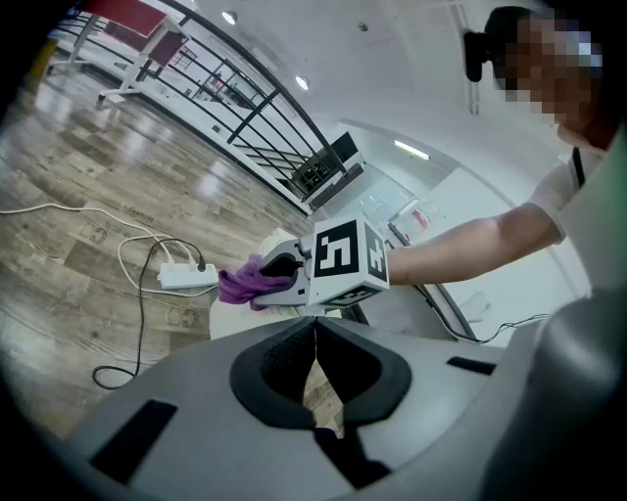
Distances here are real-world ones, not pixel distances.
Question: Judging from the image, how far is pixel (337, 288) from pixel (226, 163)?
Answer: about 5.8 feet

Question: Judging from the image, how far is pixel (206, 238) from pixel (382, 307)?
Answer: about 5.1 feet

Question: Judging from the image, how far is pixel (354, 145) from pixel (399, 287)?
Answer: about 15.8 feet

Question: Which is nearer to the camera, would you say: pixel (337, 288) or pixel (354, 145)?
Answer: pixel (337, 288)

